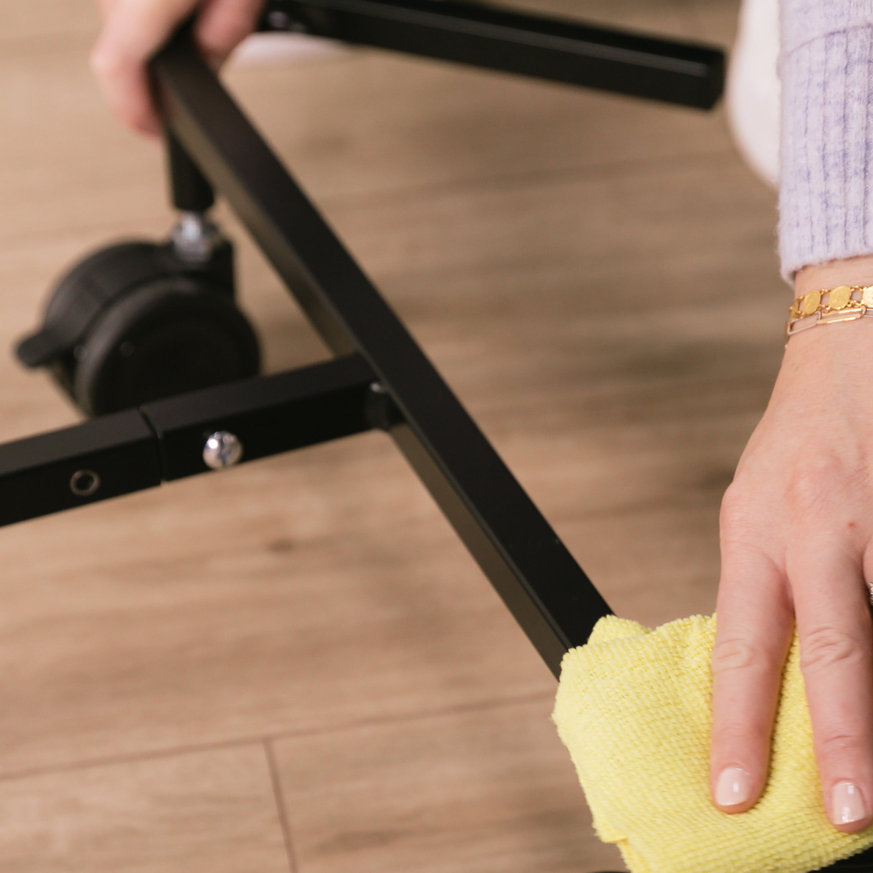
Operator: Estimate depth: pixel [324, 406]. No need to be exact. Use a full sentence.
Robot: The camera's distance to pixel [324, 406] comes out to 81 centimetres.
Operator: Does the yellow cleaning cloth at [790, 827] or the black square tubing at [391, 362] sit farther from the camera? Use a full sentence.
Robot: Of the yellow cleaning cloth at [790, 827] and the black square tubing at [391, 362], the more remote from the camera is the black square tubing.
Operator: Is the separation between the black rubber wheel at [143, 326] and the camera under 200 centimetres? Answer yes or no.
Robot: yes
